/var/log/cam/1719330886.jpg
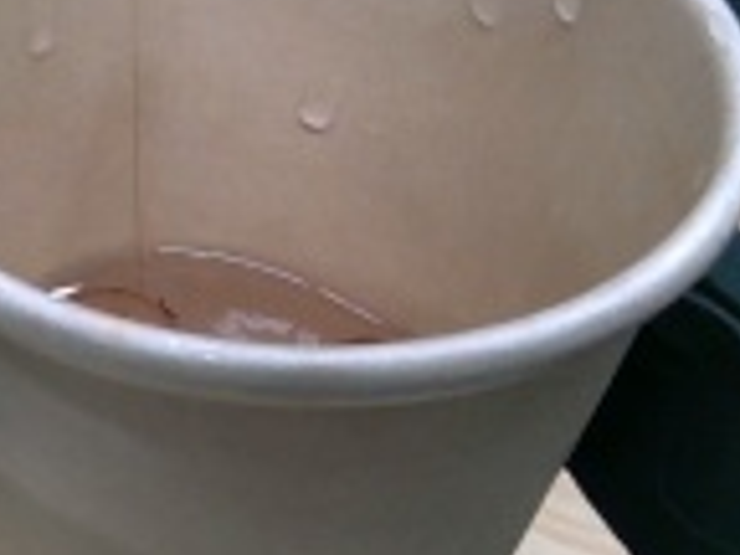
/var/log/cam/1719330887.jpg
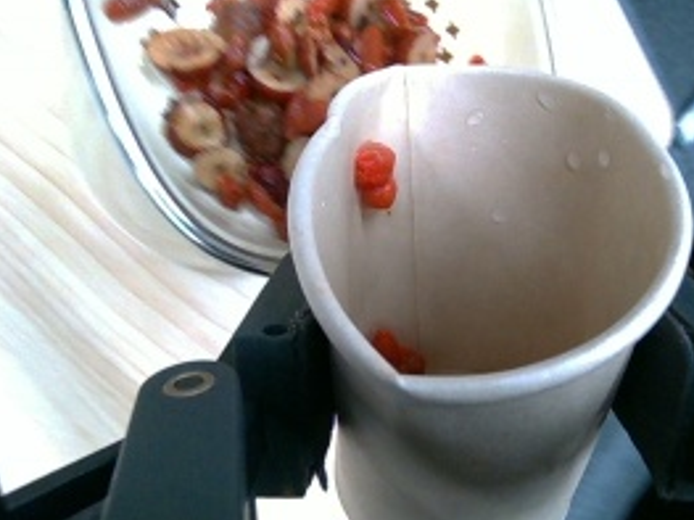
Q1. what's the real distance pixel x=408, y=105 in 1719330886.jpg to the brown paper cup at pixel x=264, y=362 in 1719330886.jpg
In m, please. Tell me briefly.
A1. About 0.065 m, straight-line.

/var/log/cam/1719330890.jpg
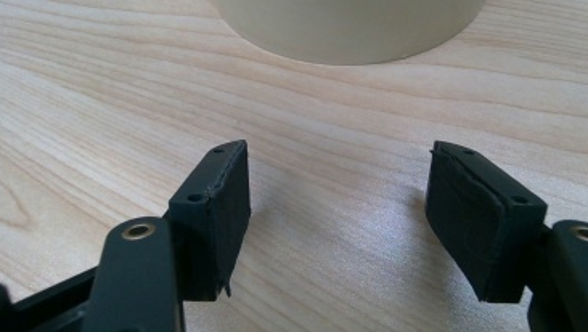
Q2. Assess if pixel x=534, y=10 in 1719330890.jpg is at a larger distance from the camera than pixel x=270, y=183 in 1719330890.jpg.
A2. Yes

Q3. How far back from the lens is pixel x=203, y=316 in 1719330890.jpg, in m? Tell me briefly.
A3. I'd say 0.098 m.

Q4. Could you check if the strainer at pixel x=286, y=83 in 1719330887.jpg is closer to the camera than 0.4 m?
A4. Yes

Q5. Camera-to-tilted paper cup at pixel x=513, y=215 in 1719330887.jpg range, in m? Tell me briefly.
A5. About 0.121 m.

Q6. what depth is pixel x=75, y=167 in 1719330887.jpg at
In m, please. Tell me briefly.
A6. I'd say 0.243 m.

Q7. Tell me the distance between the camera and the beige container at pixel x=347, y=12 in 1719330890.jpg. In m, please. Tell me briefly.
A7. Its depth is about 0.120 m.

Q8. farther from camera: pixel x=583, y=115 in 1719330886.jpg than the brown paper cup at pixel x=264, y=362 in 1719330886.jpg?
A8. Yes

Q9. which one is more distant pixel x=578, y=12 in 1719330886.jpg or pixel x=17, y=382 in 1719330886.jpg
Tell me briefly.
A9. Pixel x=578, y=12 in 1719330886.jpg is further.

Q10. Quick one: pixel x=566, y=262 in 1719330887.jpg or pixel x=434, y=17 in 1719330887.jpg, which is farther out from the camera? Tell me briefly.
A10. Pixel x=434, y=17 in 1719330887.jpg is the farther one.

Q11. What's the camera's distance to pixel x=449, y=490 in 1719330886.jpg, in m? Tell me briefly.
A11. That's 0.071 m.

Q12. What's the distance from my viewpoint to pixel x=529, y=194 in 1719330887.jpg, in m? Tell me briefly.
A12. The depth is 0.115 m.

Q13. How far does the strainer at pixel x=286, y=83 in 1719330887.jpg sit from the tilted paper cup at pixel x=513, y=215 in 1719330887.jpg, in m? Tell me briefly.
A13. Looks like 0.071 m.

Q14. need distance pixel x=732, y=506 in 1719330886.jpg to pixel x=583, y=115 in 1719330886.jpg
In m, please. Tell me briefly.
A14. Straight line: 0.034 m.

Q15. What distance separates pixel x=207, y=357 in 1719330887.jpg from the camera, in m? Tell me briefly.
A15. I'd estimate 0.258 m.

